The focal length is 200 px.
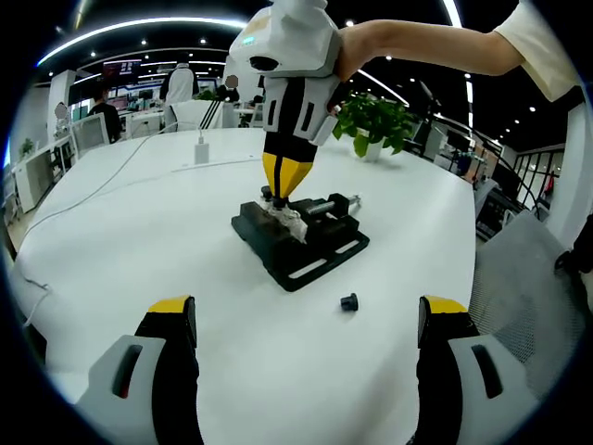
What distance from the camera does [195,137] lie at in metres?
0.70

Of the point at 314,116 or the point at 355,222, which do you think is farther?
the point at 355,222

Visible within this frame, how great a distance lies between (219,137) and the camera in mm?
728

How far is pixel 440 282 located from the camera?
22.0 cm

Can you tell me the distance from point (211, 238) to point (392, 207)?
1.205 ft

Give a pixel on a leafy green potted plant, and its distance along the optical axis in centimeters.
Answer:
(375,119), 65.5 centimeters

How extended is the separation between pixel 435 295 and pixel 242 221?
26.5cm

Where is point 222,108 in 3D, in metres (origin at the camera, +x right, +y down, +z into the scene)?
(-0.496, -0.667, 1.007)

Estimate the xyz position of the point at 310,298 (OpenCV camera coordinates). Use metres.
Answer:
(0.007, 0.080, 0.180)

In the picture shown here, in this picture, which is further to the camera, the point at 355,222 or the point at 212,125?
the point at 212,125

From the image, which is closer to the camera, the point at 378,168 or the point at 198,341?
the point at 198,341

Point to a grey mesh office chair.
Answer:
[523,278]

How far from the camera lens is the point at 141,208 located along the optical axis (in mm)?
240

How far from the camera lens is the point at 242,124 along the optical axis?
10.569 feet

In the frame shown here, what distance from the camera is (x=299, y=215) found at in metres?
0.21

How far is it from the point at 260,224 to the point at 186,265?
0.10 metres

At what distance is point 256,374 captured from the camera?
0.350ft

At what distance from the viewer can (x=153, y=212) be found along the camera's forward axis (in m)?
0.24

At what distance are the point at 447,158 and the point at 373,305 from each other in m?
5.60
